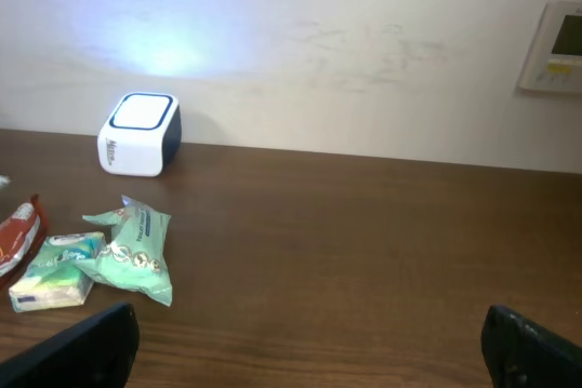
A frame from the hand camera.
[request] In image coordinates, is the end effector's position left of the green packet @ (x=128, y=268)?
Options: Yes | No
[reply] No
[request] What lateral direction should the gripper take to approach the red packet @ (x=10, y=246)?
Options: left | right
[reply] left
